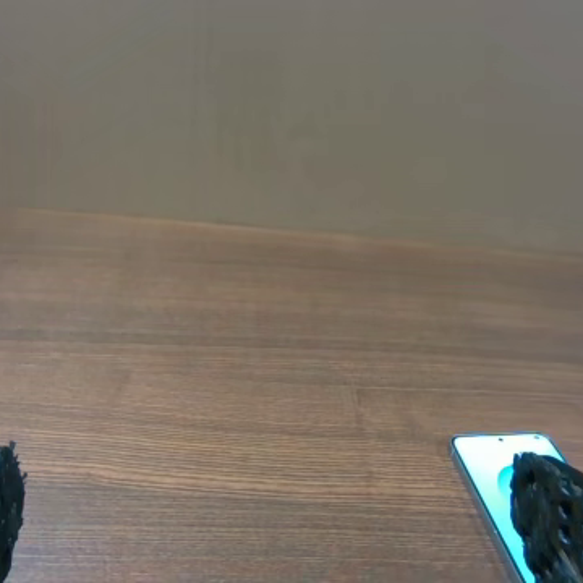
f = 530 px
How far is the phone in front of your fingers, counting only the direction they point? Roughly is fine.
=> 18 centimetres.
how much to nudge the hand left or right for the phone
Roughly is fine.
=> 13 centimetres to the right.
